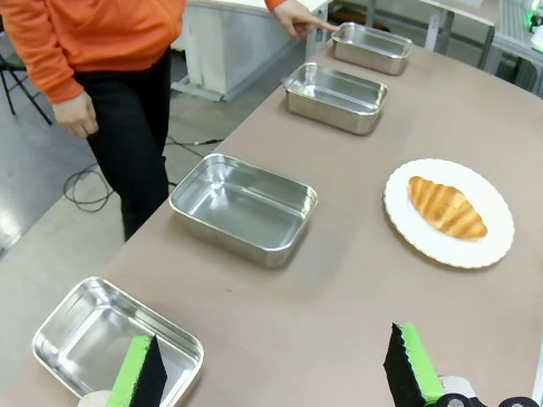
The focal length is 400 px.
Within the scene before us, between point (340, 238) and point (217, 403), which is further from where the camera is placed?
point (340, 238)

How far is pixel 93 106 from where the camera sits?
2.795 feet

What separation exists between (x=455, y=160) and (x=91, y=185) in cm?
169.7

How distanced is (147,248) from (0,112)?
2.56m

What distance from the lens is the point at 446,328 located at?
47.8cm

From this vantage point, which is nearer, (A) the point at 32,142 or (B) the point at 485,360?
(B) the point at 485,360

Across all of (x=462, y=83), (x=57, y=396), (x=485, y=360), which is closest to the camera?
(x=57, y=396)

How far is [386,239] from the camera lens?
0.57 meters

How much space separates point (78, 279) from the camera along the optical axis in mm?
1516

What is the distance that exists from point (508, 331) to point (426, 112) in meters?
0.49

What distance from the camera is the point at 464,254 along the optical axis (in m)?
0.55

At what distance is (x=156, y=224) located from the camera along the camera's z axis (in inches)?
22.73

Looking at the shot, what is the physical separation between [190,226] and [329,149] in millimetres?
290

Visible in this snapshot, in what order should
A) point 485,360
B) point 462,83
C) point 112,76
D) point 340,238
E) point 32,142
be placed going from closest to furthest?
1. point 485,360
2. point 340,238
3. point 112,76
4. point 462,83
5. point 32,142

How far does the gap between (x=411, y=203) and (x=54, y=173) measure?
190.7 centimetres

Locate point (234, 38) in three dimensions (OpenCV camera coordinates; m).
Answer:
(-0.194, -0.923, 2.127)

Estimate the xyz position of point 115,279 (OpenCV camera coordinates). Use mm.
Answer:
(-211, 101, 512)

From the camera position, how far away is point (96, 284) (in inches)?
17.80

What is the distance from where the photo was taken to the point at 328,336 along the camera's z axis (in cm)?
47.2

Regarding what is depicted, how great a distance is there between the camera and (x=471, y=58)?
9.354 feet

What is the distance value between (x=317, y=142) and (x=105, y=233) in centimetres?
127.8

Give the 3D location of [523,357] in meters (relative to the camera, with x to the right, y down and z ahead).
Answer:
(0.347, 0.200, 0.447)

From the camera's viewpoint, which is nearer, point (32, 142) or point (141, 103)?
point (141, 103)
